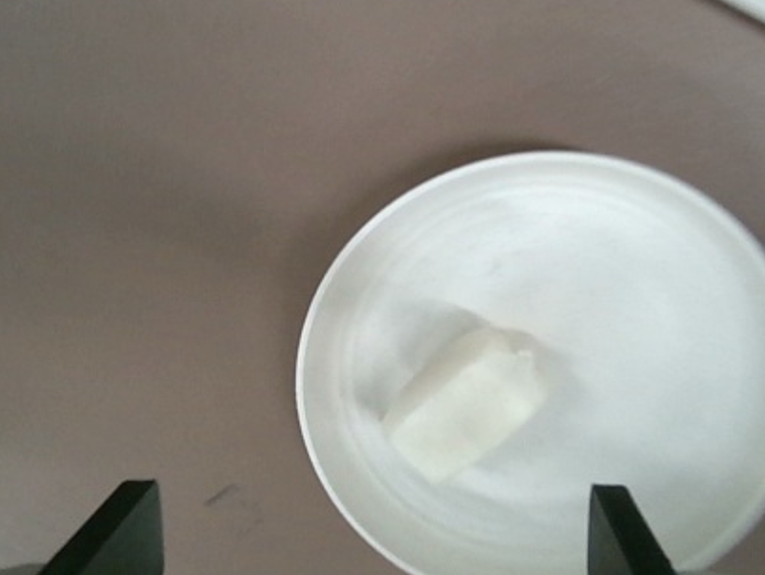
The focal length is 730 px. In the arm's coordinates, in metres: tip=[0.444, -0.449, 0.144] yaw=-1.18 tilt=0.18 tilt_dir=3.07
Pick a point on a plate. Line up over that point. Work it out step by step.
Plate: pixel (660, 313)
Where the gripper would land: (421, 323)
Gap right in the picture ≈ 0.094 m
Gap up in the picture ≈ 0.003 m
Picture right, in the arm's axes = (cos(yaw), sin(yaw)) = (cos(-1.18), sin(-1.18)) = (0.381, -0.925)
Picture up, in the arm's axes = (-sin(yaw), cos(yaw)) = (0.925, 0.381)
Move = gap right × picture right + gap up × picture up = 0.094 × (0.381, -0.925) + 0.003 × (0.925, 0.381) = (0.039, -0.086) m
Target = tip + move = (0.444, -0.449) + (0.039, -0.086) = (0.483, -0.535) m
Distance to move = √(0.039² + (-0.086)²) = 0.094 m
Already lined up (within 0.02 m)? 0.094 ≥ 0.02, so no
